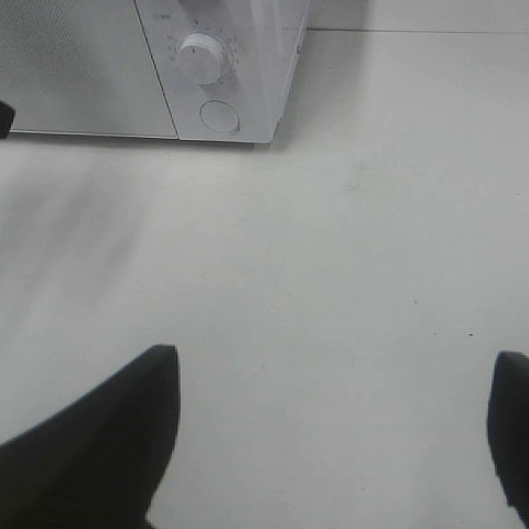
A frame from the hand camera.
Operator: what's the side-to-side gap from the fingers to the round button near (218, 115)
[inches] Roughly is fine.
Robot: left by 4 inches
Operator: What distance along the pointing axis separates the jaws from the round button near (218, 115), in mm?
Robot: about 417 millimeters
